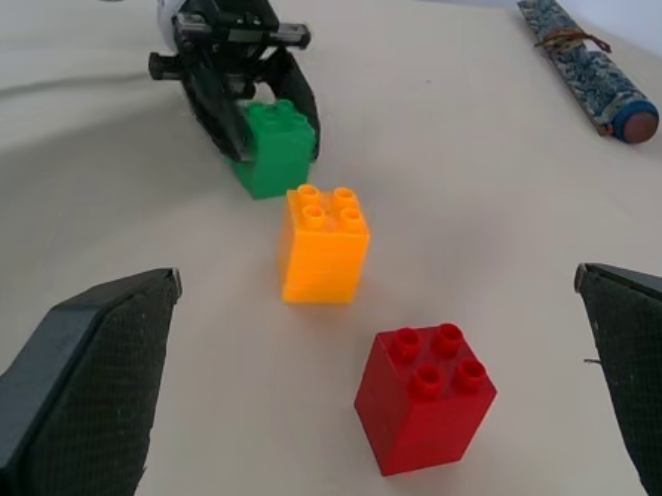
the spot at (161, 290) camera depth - 10 cm
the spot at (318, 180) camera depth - 35 cm
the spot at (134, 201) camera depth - 31 cm
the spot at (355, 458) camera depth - 21 cm
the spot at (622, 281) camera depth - 9 cm
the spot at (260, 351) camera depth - 24 cm
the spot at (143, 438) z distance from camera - 9 cm
